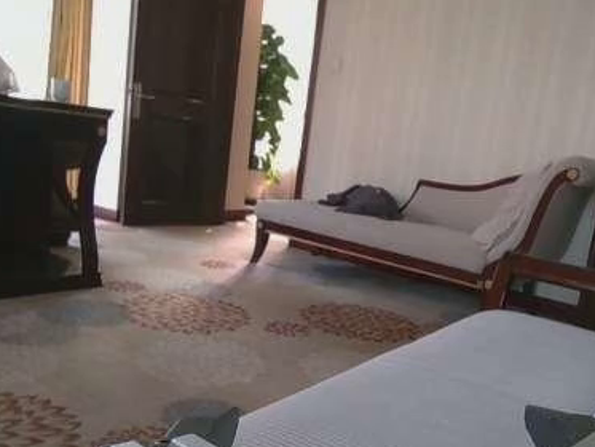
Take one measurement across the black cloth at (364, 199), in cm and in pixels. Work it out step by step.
Physical size ≈ 45.9 cm
Endpoints: (330, 194), (398, 205)
Apparent size = √((398 - 330)² + (205 - 194)²) = 69 px
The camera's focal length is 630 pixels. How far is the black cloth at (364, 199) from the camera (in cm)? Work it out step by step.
Distance = focal length × physical size / apparent size = 630 × 45.9 / 69 = 419.1 cm
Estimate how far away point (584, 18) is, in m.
3.442
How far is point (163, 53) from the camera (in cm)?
442.5
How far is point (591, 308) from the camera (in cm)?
313.5
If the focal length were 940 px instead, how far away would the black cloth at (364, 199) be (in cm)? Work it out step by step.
Distance = focal length × physical size / apparent size = 940 × 45.9 / 69 = 625.3 cm
